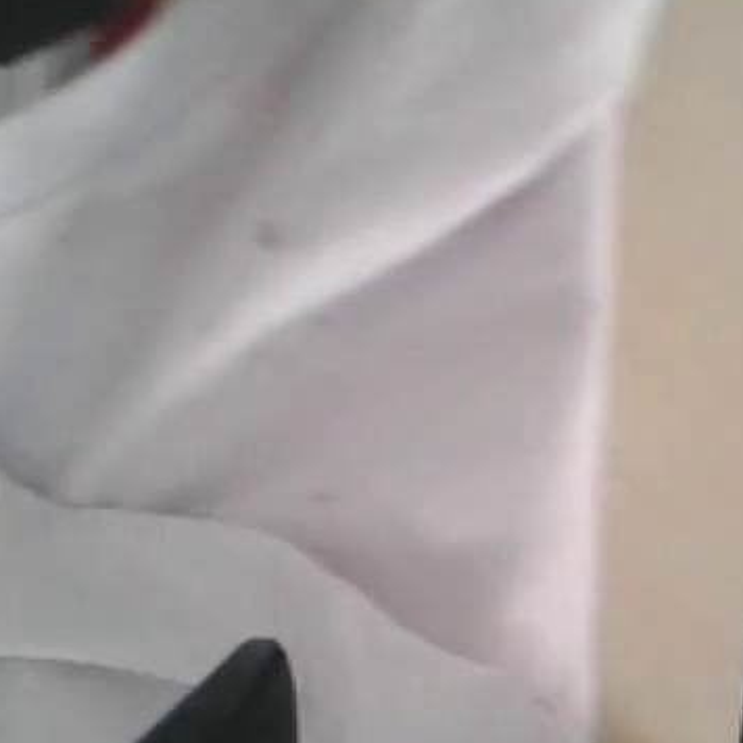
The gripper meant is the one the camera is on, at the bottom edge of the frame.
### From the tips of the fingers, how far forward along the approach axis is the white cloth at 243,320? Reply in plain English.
Along the tool axis, the white cloth at 243,320 sits beyond the tool tip by 12.3 cm.

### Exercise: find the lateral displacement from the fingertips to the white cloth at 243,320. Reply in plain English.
Compared with the fingertips, the white cloth at 243,320 sits off to the side by 6.2 cm to the left.

